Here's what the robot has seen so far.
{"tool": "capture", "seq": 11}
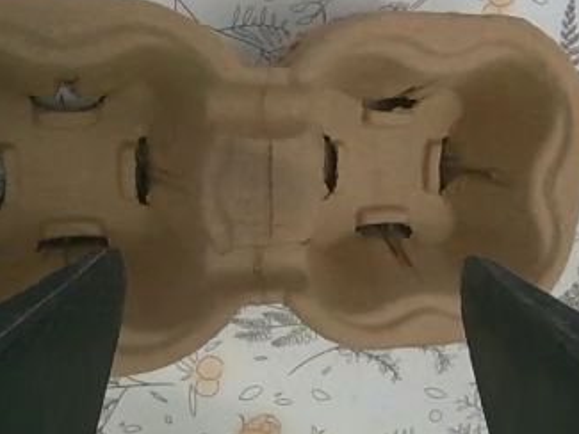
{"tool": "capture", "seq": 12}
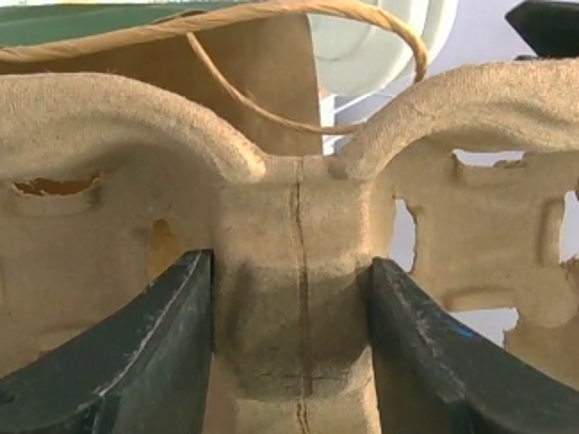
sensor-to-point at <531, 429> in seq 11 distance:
11 centimetres
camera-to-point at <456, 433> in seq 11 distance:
33 centimetres
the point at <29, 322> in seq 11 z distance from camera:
10 centimetres
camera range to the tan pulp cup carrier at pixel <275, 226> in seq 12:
13 centimetres
